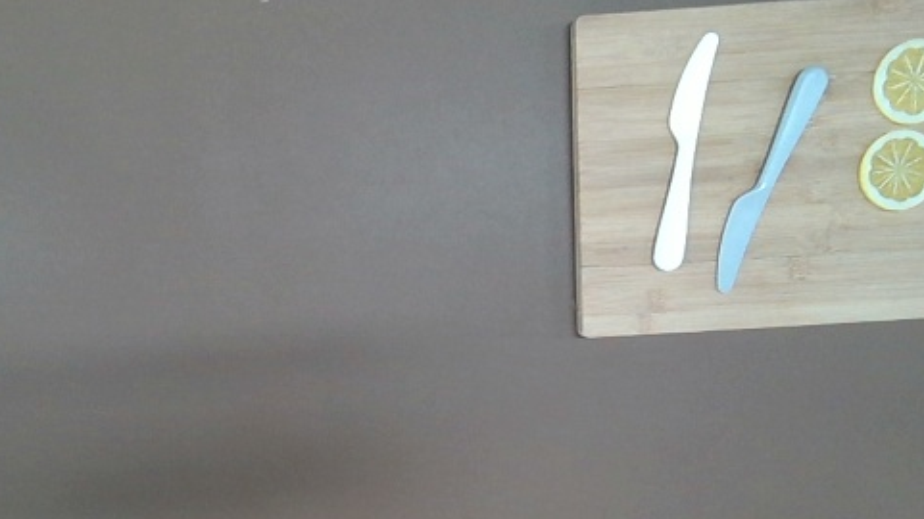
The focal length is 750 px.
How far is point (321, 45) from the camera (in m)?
0.562
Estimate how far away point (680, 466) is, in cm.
61.3
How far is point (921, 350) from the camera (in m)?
0.592
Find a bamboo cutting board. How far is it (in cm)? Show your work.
Location: (821, 252)
Endpoints: (774, 2), (793, 324)
Span in the image = √((793 − 774)² + (324 − 2)²) = 323 px
Actual span ≈ 24.2 cm
Distance from the camera = focal length × actual span ÷ span in the image = 750 × 24.2 ÷ 323 = 56.2 cm
